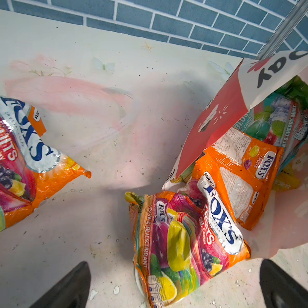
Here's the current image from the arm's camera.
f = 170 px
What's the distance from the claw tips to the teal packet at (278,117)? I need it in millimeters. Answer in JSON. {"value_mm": 256}
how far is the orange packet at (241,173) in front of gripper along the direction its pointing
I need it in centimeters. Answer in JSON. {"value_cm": 17.4}
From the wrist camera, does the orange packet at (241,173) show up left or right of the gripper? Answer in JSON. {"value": "right"}
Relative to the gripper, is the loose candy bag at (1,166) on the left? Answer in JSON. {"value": true}
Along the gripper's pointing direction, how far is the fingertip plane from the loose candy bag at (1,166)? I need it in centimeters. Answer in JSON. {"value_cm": 9.0}
